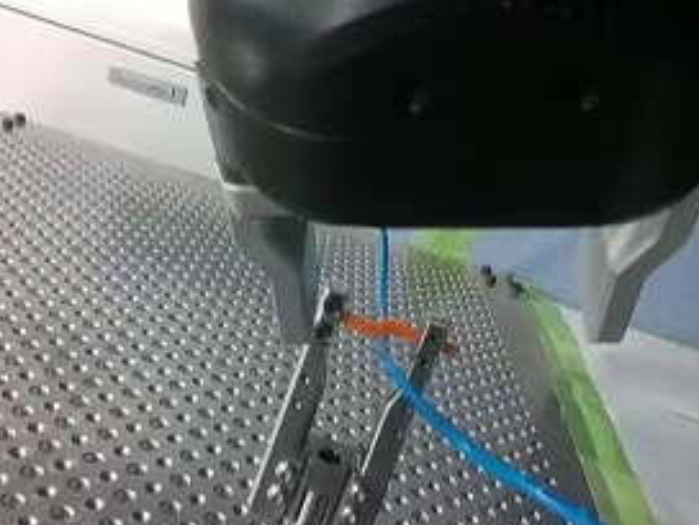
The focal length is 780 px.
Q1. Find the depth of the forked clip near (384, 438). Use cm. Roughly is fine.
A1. 19 cm.

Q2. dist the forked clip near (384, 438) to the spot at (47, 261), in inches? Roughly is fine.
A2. 16 in.

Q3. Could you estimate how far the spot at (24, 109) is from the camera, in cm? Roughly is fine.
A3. 129 cm.

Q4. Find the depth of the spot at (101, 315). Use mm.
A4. 488 mm.

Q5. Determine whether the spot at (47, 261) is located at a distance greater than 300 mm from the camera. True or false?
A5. True.

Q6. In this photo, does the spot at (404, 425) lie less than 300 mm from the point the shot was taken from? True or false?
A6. True.

